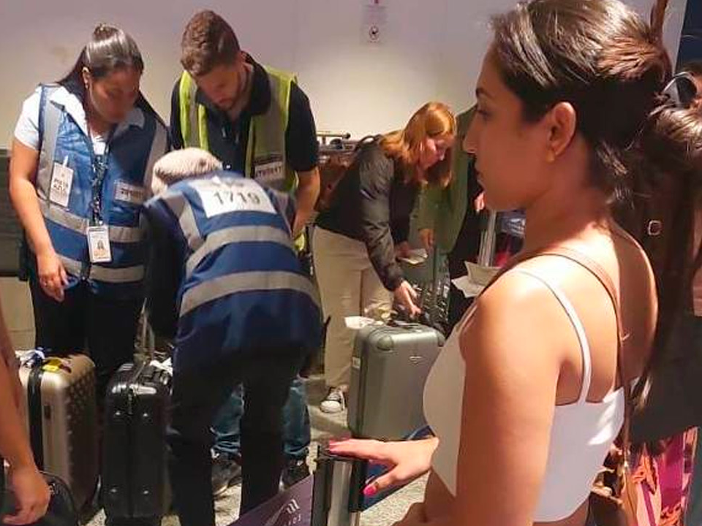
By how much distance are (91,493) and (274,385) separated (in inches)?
28.8

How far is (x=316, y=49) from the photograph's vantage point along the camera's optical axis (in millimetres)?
4453

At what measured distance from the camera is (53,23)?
12.6 feet

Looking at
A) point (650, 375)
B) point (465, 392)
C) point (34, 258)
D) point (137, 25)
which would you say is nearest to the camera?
point (465, 392)

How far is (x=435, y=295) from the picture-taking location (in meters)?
4.00

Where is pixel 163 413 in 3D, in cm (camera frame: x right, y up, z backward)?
(-49, -39, -216)

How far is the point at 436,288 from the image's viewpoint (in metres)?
3.99

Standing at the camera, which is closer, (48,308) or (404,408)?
(48,308)

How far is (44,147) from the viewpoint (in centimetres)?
230

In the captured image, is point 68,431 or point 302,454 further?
point 302,454

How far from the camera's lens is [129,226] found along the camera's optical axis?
2.35 meters

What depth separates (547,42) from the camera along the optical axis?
30.6 inches

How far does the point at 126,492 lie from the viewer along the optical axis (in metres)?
2.18

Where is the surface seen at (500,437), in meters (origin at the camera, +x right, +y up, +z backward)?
(0.13, -0.15, -0.74)

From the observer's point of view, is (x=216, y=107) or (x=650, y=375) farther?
(x=216, y=107)

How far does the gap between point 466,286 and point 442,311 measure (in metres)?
0.92

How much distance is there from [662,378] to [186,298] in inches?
40.2

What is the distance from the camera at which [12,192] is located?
91.1 inches

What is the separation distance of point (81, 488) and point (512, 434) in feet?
6.06

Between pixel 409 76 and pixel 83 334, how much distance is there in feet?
9.18

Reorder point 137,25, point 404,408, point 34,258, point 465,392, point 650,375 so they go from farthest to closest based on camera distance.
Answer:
point 137,25
point 404,408
point 34,258
point 650,375
point 465,392

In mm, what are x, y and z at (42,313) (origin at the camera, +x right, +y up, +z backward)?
(-901, -146, -2392)

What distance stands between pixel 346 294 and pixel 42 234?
131 centimetres
